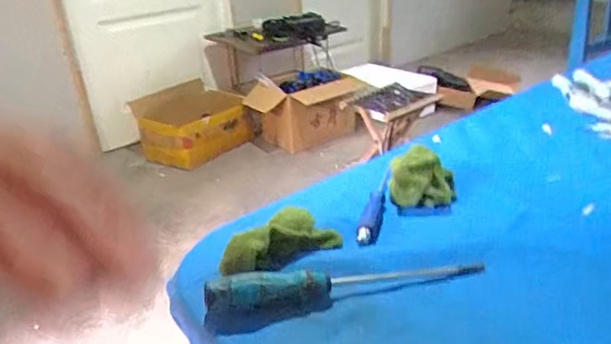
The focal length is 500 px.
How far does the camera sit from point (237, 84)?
2.529 meters

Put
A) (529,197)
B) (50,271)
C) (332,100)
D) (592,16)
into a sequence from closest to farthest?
1. (529,197)
2. (50,271)
3. (592,16)
4. (332,100)

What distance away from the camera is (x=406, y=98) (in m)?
1.988

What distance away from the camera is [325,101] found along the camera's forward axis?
7.143ft

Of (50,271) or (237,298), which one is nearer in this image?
(237,298)

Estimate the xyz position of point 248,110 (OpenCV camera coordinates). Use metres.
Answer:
(-0.264, -0.284, 2.335)

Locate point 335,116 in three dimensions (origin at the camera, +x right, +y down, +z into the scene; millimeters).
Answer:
(127, -234, 2134)

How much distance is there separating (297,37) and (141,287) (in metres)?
1.635

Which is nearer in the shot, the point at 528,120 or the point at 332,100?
the point at 528,120

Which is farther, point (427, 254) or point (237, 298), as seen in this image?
point (427, 254)

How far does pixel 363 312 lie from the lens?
1.397 feet

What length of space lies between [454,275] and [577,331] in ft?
0.347

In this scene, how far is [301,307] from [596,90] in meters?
0.671

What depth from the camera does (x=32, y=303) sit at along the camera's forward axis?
1412 millimetres

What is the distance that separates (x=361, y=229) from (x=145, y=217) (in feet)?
5.015

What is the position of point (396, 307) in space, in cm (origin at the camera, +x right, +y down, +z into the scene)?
(7.8, 11.5, 42.7)

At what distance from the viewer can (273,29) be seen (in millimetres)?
2766

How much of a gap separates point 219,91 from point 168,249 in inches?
45.24

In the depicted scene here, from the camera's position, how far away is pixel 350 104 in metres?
2.056

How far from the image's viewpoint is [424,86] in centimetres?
280.7

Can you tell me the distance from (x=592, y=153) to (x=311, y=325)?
1.570 ft

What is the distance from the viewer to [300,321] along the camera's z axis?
0.419 m

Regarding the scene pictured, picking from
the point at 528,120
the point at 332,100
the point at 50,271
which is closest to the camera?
the point at 528,120
